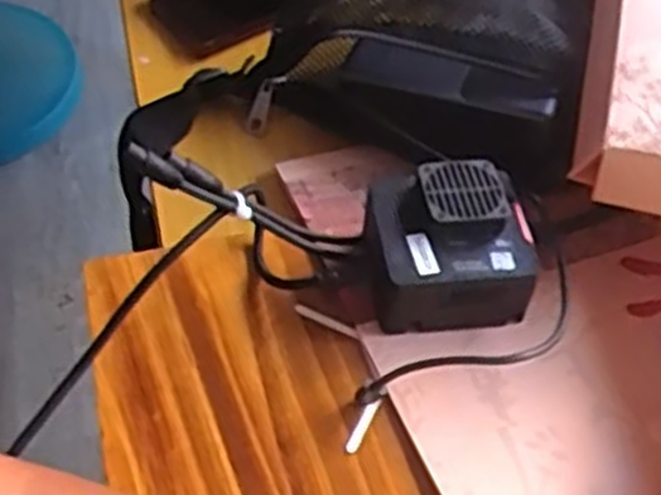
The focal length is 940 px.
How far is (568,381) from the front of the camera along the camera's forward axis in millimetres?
474

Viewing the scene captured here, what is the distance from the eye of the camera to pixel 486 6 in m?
0.568

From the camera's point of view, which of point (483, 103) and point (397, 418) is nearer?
point (397, 418)

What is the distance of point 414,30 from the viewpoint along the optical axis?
1.780 feet

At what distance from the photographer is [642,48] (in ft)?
1.656

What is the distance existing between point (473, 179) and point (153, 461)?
209 millimetres

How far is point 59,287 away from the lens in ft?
5.123

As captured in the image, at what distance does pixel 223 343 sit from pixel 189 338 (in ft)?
0.060

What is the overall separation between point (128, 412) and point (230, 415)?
5.0 centimetres

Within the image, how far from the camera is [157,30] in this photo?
0.686 meters

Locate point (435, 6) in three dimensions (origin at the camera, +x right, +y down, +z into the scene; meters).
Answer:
(0.063, -0.145, 0.563)

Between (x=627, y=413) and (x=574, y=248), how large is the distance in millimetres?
101

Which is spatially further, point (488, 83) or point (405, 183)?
point (488, 83)

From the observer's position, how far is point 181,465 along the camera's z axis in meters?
0.445

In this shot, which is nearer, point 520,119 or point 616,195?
point 616,195

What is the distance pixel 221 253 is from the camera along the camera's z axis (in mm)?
525

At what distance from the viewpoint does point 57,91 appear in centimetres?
179.2

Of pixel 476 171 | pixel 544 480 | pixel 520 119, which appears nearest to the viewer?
pixel 544 480

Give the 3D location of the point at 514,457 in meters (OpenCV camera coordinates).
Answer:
(0.085, 0.097, 0.445)

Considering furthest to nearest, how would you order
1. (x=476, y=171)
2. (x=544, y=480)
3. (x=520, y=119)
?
1. (x=520, y=119)
2. (x=476, y=171)
3. (x=544, y=480)

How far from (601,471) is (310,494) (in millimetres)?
134

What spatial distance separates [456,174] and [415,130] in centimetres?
8.8

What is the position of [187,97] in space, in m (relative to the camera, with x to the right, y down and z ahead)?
(-0.091, -0.095, 0.591)
